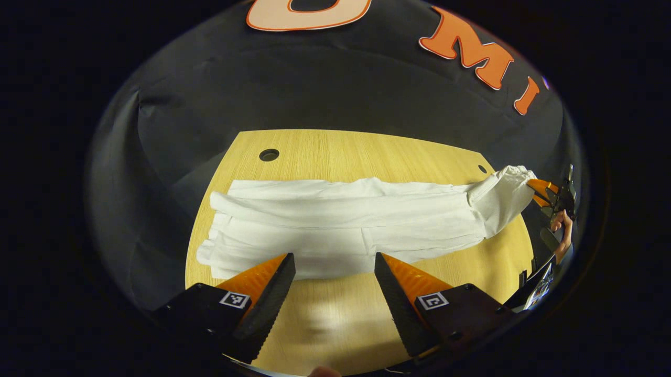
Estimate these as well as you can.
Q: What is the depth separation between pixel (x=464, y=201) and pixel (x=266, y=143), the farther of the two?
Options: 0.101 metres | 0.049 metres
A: 0.101 metres
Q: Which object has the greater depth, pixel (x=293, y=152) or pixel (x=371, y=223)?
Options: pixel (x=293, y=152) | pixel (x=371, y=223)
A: pixel (x=293, y=152)
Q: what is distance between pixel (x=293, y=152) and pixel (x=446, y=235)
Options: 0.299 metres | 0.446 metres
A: 0.446 metres
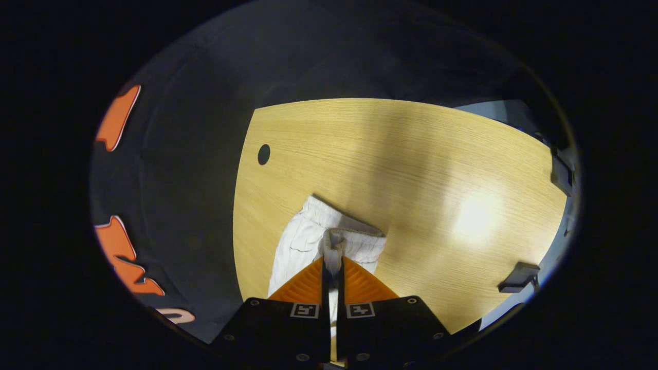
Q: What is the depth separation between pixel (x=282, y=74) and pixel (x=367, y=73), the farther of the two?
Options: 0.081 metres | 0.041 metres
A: 0.081 metres
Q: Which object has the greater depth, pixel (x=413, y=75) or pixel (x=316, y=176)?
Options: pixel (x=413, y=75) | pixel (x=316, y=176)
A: pixel (x=413, y=75)
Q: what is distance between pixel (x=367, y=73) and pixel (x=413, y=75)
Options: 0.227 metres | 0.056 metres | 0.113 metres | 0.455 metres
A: 0.227 metres
